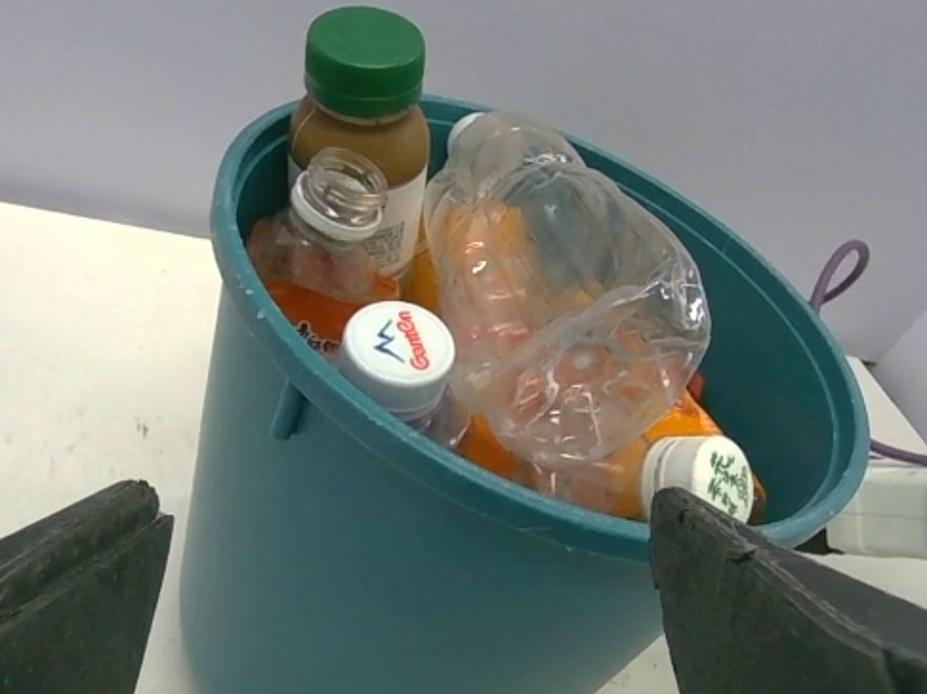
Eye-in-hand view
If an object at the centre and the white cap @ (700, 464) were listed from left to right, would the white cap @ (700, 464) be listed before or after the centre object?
after

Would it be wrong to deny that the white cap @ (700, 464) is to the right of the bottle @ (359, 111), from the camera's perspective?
yes

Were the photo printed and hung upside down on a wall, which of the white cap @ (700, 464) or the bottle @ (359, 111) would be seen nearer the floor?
the bottle

